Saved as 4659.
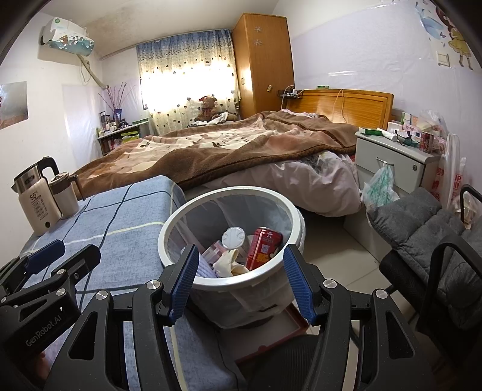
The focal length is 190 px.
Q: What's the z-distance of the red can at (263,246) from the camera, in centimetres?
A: 30.5
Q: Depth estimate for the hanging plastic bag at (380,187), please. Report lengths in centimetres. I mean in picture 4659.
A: 60.8
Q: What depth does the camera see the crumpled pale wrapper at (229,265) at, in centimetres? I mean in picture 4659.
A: 25.1
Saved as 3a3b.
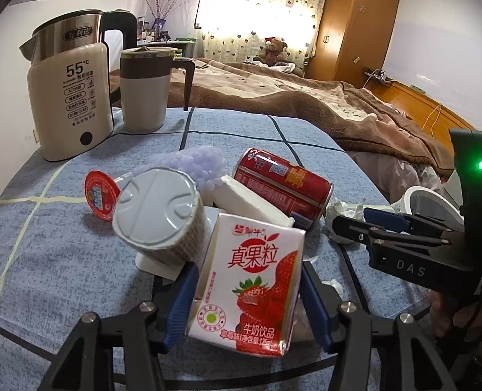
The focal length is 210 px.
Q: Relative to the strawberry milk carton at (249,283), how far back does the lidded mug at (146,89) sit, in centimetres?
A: 15.6
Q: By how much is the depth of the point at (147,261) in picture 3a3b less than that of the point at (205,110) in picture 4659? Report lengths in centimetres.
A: 232.7
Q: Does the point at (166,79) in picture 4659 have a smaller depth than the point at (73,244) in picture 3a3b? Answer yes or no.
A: No
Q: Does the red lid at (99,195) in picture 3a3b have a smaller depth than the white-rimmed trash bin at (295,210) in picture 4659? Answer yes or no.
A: Yes
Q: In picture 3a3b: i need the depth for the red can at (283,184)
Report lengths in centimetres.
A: 17.0
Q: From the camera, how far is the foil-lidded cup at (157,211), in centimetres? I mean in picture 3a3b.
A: 9.3
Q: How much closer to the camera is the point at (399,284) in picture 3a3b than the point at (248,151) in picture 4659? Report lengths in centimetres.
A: 62.4
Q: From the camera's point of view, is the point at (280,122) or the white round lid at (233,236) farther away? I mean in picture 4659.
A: point at (280,122)
